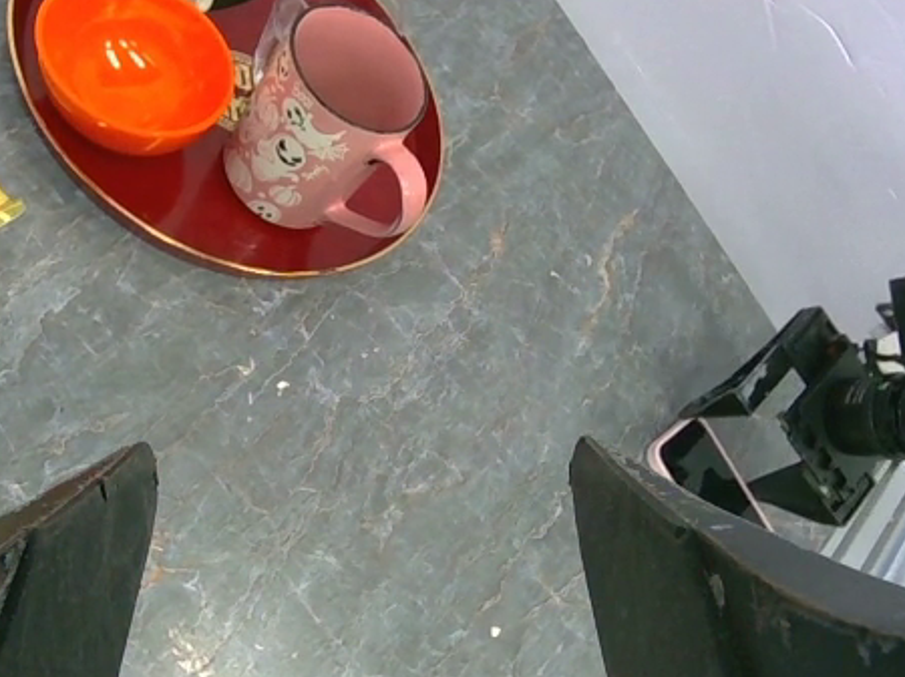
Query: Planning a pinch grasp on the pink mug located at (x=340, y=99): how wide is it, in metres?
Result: 0.097m
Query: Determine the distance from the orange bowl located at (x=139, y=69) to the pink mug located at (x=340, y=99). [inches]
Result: 5.4in
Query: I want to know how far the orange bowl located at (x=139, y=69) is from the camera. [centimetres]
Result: 47.1cm
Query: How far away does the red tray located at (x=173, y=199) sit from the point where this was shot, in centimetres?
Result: 48.4cm
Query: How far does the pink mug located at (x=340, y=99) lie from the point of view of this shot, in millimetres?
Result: 423mm
